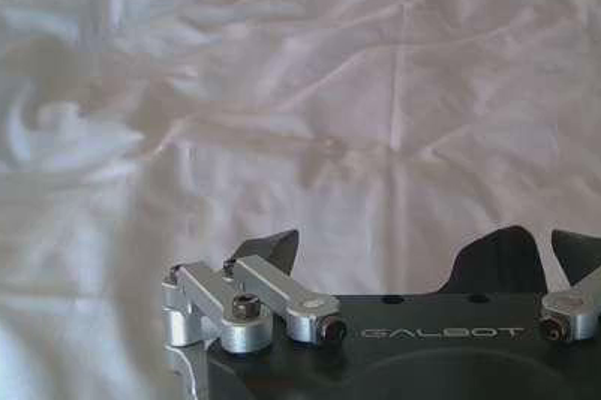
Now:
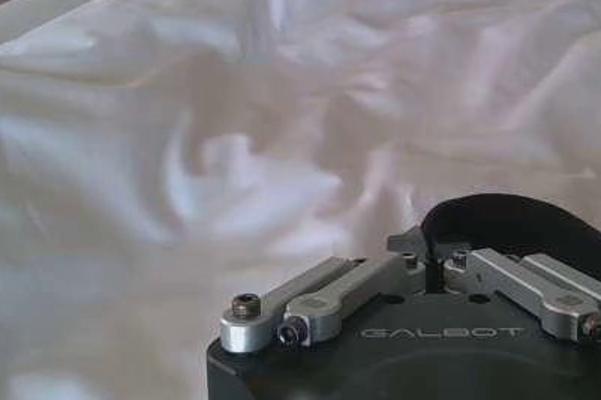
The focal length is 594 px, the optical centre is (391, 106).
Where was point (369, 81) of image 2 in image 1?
[185, 71]
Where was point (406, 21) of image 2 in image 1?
[227, 27]
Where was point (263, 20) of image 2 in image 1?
[103, 16]
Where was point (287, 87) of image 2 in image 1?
[116, 71]
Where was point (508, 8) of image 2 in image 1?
[314, 22]
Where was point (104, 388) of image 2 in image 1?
out of view
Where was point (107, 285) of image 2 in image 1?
out of view
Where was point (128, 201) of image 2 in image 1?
out of view
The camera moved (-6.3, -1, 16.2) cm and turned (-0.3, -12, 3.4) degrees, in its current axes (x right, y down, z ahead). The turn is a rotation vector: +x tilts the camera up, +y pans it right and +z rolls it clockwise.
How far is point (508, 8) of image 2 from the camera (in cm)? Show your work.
Same point in image 1: (314, 22)
Lens distortion: small
With the camera's turn undone = (314, 22) rotated by (0.3, 12, -3.4) degrees = (434, 20)
Disparity in x = 434 - 508 = -74 px
Pixels from centre = 434 - 391 = 43 px
Depth = (focal length · move right - pixels from centre · move ahead) / disparity = (594 · (-6.3) - 43 · 16.2) / (-74) = (-3742.2 - 696.6) / (-74) = -4438.8 / (-74) = 60.0 cm
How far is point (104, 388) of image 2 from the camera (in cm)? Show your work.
Same point in image 1: out of view, so can't triangulate
Depth by eye ≈ 21.1 cm
